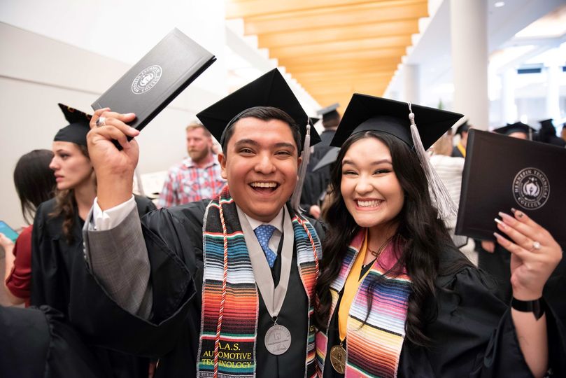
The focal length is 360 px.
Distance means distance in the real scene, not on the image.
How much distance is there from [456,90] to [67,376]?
22.1ft

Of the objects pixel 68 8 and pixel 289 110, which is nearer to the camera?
pixel 289 110

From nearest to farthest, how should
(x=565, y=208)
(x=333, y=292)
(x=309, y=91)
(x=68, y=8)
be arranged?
(x=565, y=208) → (x=333, y=292) → (x=68, y=8) → (x=309, y=91)

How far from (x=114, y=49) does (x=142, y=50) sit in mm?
617

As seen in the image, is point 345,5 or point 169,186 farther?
point 345,5

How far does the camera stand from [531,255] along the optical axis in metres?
1.10

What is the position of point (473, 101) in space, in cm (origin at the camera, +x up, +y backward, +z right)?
(147, -605, 319)

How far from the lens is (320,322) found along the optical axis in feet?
5.01

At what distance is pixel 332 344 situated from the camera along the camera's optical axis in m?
1.53

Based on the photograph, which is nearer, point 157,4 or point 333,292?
point 333,292

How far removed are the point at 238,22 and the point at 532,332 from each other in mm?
8222

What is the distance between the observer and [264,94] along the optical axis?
1.71 m

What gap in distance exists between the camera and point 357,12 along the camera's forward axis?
7793mm

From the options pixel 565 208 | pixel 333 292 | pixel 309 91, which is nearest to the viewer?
pixel 565 208

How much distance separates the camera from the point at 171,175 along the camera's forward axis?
14.4 feet

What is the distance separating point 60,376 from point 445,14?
795 cm

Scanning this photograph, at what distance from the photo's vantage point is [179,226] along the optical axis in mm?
1529

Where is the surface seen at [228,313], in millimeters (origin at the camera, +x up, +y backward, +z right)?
(-482, -1400, -211)

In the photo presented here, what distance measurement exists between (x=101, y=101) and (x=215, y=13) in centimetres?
640

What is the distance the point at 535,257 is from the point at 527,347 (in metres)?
0.31

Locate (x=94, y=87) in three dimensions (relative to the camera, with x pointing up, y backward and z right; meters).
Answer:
(1.16, -4.16, -2.16)

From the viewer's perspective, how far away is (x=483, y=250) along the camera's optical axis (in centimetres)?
329

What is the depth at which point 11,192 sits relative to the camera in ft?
10.1
